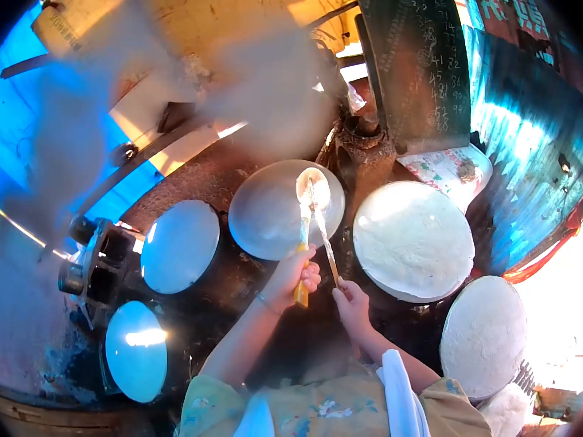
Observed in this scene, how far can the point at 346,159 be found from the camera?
3.220 feet

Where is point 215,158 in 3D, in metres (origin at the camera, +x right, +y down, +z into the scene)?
(-0.323, -0.260, 0.899)

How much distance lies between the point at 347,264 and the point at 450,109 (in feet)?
2.909

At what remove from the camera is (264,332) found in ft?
1.056

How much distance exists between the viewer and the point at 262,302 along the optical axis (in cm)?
32.9

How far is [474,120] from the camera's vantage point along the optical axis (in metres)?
0.728

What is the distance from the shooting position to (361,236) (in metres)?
0.582

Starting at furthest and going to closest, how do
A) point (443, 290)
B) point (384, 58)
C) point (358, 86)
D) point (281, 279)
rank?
point (358, 86), point (384, 58), point (443, 290), point (281, 279)

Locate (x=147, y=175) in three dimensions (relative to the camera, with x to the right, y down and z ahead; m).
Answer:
(-0.628, -0.197, 0.823)

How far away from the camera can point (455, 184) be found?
721 mm

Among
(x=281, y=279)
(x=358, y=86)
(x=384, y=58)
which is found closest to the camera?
(x=281, y=279)

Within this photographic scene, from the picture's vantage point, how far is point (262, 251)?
0.632 metres

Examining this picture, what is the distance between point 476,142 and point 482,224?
47.0 centimetres

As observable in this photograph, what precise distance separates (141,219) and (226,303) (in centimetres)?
60.2

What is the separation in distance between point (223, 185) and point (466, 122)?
1.226 m

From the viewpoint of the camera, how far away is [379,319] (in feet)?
2.948

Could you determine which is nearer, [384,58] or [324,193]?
[324,193]

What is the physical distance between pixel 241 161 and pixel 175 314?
27.41 inches

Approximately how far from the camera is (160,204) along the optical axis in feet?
3.085

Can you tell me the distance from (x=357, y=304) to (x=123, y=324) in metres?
0.779

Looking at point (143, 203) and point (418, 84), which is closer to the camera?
point (418, 84)

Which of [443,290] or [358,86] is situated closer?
[443,290]

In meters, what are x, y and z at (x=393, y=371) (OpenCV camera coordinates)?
(0.155, 0.225, 0.250)
